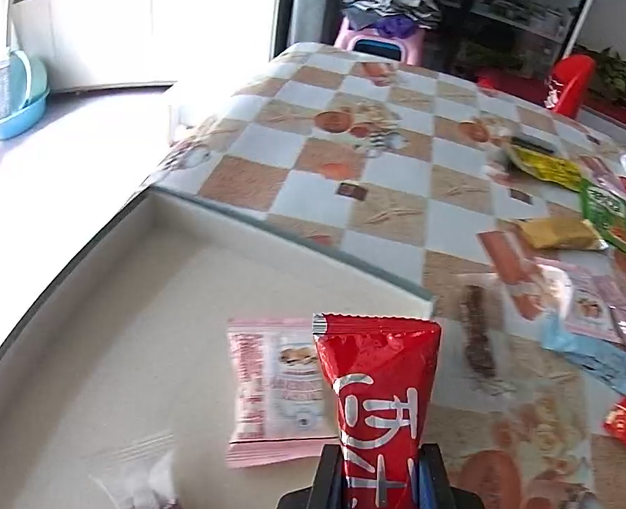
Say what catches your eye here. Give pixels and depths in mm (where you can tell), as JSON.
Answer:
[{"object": "pink packet", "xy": [271, 392], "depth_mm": 199}, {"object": "dark bar", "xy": [478, 336], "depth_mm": 264}, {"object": "small clear-wrapped sweet", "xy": [155, 502]}, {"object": "table", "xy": [389, 172], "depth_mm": 392}, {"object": "pale blue packet", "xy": [588, 356], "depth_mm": 242}, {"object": "red packet", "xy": [379, 392], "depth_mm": 109}]

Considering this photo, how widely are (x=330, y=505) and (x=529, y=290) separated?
27.4 centimetres

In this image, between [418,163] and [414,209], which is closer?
[414,209]

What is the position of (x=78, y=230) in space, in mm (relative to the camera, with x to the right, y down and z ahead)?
(-722, -112, 1167)

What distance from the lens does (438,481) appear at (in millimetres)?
87

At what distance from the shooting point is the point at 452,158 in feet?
1.406

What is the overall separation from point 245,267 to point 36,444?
17.2 cm

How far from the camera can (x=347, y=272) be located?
0.844 ft

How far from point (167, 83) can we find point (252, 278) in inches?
71.39

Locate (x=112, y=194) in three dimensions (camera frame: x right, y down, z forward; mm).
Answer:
(-661, -227, 1283)

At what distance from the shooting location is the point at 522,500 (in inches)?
7.21

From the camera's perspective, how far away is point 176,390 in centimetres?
21.3

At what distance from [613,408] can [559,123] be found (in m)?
0.514

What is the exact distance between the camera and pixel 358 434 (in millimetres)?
102

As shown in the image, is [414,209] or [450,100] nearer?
[414,209]

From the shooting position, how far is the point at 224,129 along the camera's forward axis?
0.418 meters

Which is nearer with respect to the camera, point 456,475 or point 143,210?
point 456,475

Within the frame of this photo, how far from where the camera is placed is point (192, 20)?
59.63 inches
